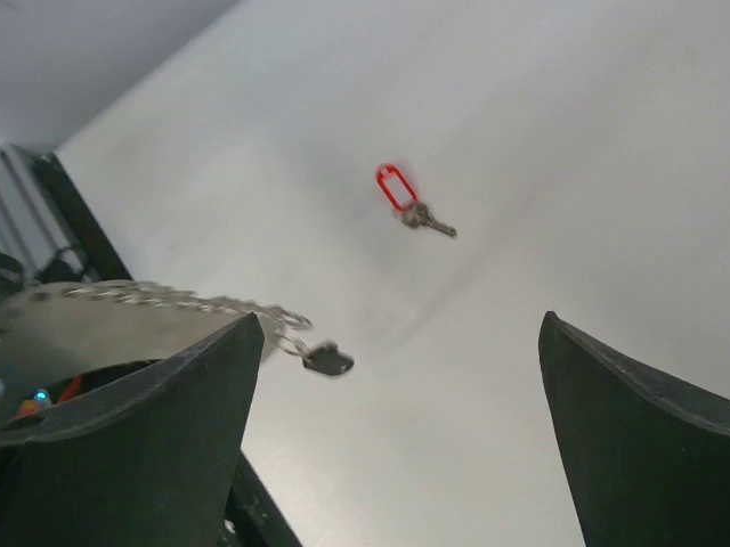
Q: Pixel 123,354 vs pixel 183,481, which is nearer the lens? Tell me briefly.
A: Closer: pixel 183,481
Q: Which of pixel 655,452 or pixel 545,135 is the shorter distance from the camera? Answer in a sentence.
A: Pixel 655,452 is closer.
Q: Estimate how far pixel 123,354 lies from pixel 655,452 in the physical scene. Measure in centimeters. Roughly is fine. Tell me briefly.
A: About 20 centimeters apart.
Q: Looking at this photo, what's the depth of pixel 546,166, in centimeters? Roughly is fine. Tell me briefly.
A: 42 centimeters, roughly.
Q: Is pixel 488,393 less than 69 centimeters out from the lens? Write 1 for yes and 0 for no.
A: 1
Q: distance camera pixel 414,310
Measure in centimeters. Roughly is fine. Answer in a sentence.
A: The depth is 41 centimeters.
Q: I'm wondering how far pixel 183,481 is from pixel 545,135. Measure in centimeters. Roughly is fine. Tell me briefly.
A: Just about 42 centimeters.
